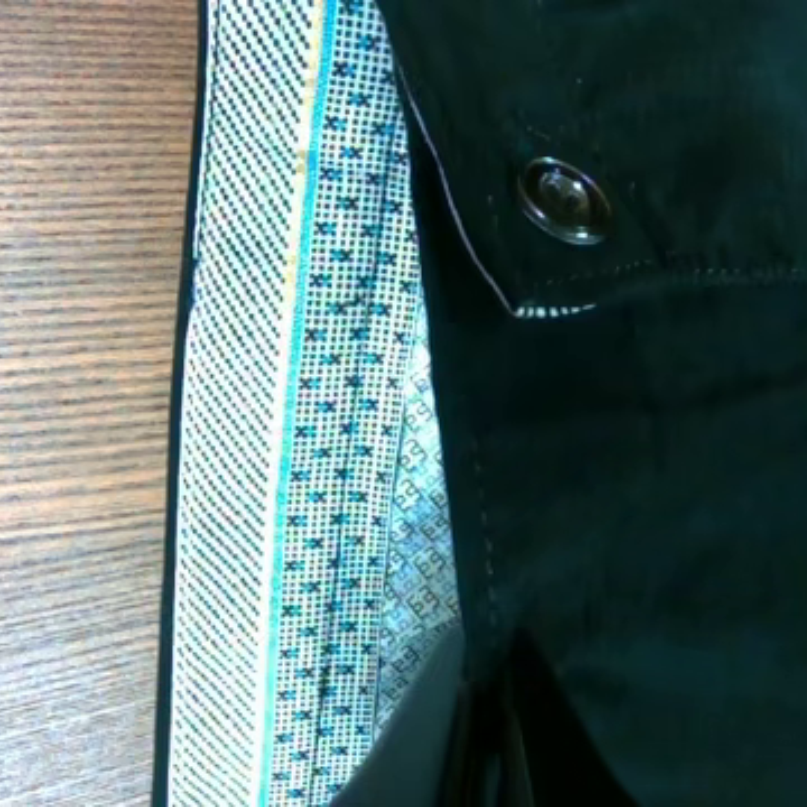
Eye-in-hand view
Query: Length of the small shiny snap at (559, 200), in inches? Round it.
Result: 1
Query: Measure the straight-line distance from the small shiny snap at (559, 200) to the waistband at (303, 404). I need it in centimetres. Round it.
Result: 7
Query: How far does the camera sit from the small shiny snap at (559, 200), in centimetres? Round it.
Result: 17
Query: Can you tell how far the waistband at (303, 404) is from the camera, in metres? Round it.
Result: 0.15
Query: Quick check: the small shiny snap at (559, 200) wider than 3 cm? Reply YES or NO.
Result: NO
